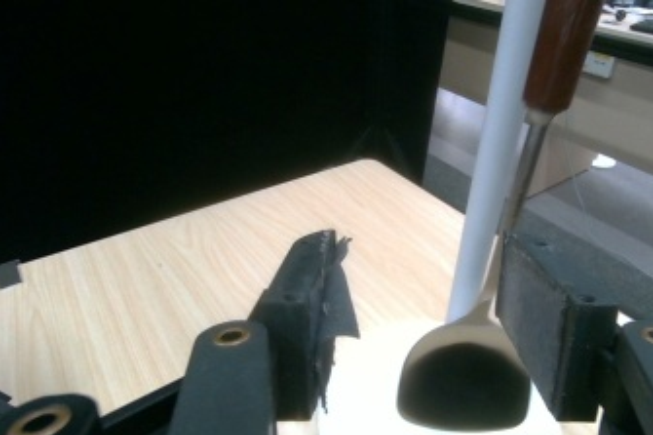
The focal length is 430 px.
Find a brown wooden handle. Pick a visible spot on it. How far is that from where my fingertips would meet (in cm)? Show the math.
Where the fingertips would meet: pixel (412, 258), depth: about 11.2 cm
Brown wooden handle: pixel (556, 69), depth: about 13.7 cm
Ahead = object depth - fingertip depth = 13.7 - 11.2 = 2.5 cm
Right of the fingertips: about 4.9 cm
Down from the fingertips: about -6.0 cm
Distance = sqrt(ahead^2 + right^2 + down^2) = sqrt(2.5^2 + 4.9^2 + (-6.0)^2) = 8.1 cm
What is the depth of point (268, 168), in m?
1.435
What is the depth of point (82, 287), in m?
0.481
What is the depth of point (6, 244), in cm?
103.2
